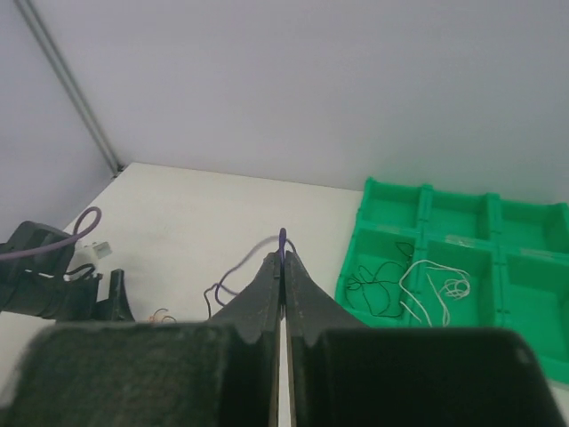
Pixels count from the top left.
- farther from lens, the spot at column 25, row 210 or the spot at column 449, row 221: the spot at column 25, row 210
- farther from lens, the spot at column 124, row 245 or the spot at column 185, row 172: the spot at column 185, row 172
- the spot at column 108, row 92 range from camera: 87.3 centimetres
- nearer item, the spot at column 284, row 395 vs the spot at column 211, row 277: the spot at column 284, row 395
